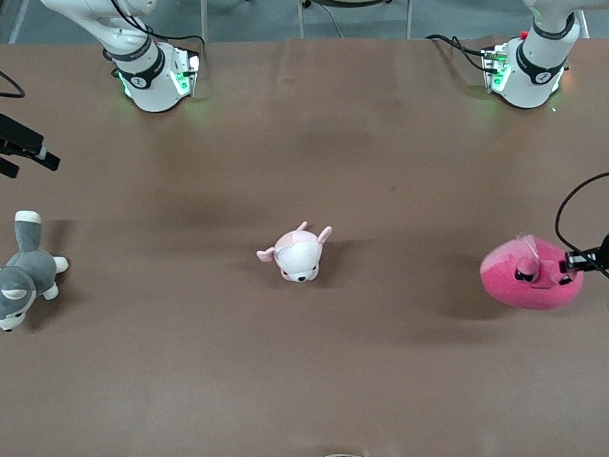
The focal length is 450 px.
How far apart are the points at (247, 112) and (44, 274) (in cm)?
66.3
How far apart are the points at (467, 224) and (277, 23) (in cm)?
186.0
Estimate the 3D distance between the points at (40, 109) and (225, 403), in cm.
100.6
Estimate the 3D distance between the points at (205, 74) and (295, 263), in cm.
73.3
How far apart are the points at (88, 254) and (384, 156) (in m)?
0.809
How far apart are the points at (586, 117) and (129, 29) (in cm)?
121.4
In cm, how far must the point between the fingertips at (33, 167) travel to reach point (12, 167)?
4.4
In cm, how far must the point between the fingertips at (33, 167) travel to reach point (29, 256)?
46.6
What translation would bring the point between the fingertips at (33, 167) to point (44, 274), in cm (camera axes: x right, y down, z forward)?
-22.6, 18.5, 37.2
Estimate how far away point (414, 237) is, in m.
1.147
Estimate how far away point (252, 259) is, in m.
1.138
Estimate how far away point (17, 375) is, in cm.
104.3
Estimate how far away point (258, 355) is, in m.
1.052
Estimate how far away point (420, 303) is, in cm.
108.5
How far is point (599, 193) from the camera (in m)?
1.179
